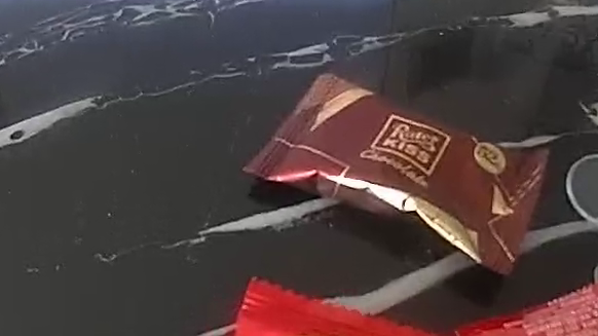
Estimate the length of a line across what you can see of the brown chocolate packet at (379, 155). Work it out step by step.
Actual size ≈ 6.9 cm
Opposite edges: (285, 118), (533, 216)
Apparent size = sqrt((533 - 285)^2 + (216 - 118)^2) = 267 px
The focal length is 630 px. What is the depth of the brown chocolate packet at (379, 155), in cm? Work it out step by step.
Depth = focal length * actual size / apparent size = 630 * 6.9 / 267 = 16.3 cm
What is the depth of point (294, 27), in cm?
19.5
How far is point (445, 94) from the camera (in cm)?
18.2
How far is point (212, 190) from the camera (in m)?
0.160
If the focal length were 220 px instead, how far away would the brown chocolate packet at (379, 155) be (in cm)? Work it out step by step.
Depth = focal length * actual size / apparent size = 220 * 6.9 / 267 = 5.7 cm
